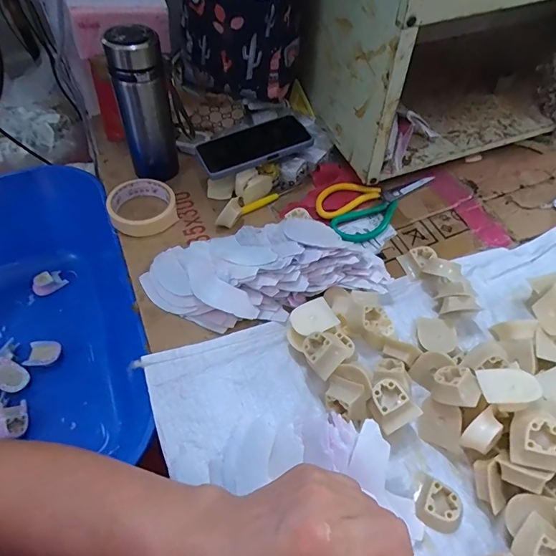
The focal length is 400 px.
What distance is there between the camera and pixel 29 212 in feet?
2.49

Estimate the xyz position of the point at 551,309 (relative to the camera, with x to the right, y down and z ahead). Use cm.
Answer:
(29.8, 3.5, 43.8)

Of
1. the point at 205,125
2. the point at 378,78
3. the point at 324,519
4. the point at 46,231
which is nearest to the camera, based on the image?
the point at 324,519

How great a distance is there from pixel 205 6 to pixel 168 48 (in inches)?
5.59

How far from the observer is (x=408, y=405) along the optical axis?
15.18 inches

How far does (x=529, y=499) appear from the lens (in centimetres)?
35.4

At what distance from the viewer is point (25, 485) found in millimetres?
250

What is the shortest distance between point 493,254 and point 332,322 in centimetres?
26.3

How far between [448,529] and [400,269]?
0.975ft

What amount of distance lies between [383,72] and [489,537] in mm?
484

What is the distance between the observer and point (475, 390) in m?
0.38

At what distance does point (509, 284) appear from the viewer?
52.4 cm

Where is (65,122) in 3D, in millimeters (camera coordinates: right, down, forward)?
(-605, -444, 1146)

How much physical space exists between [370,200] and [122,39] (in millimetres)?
382

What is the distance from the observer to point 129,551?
0.744 feet

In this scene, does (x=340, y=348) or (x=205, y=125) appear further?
(x=205, y=125)

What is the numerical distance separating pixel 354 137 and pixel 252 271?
0.26 m

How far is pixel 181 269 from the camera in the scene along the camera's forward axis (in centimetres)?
49.5

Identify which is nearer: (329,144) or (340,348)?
(340,348)

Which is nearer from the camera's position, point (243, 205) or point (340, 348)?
point (340, 348)

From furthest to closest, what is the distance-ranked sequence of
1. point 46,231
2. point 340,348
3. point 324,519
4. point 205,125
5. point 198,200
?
point 46,231 → point 205,125 → point 198,200 → point 340,348 → point 324,519

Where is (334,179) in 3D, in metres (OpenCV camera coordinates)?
(0.087, -0.152, 0.622)

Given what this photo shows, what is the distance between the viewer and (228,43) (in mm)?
519
